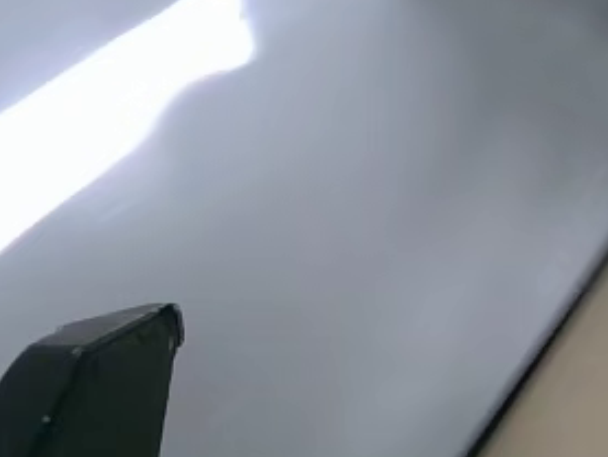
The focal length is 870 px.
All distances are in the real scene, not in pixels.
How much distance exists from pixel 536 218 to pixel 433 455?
7.5cm

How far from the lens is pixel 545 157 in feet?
0.793

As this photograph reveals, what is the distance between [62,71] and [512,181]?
11.8 centimetres

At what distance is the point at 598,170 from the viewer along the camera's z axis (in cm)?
25.2

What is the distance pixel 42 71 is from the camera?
0.609 ft

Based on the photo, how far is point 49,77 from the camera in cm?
18.6

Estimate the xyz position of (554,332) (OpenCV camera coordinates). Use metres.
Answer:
(0.069, 0.029, 0.232)

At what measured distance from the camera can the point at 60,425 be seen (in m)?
0.070

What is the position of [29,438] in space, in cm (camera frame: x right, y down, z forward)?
(-2.1, 1.6, 6.8)

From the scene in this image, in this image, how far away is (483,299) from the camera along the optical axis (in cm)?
21.7

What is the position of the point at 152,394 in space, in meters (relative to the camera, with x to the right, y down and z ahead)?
(-0.016, 0.018, 0.096)

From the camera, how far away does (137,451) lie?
9.0 centimetres

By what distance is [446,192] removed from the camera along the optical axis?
0.221m

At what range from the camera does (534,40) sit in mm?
252
